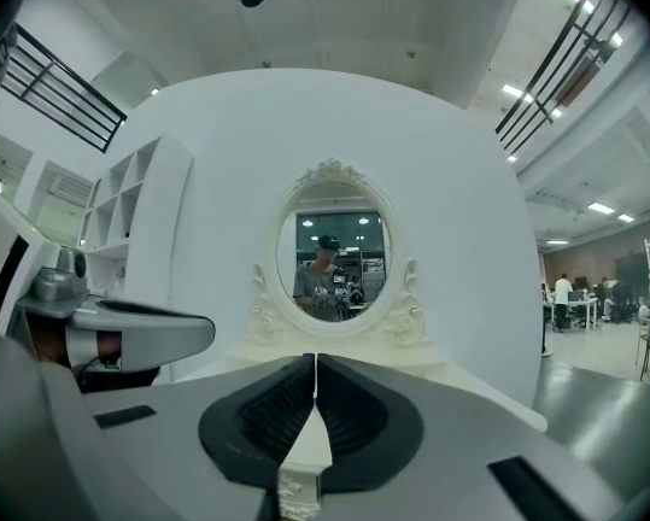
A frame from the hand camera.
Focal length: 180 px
| measured depth of the white bench @ (455, 375) | 548 mm |
| farther from viewpoint the point at (199, 217) vs the person @ (323, 277) | the point at (199, 217) |
| foreground pick, the point at (297, 139) vs the point at (403, 228) | the point at (403, 228) |
| depth reading for the point at (239, 296) | 717 mm |
| camera-to-point at (173, 212) distance | 799 mm |
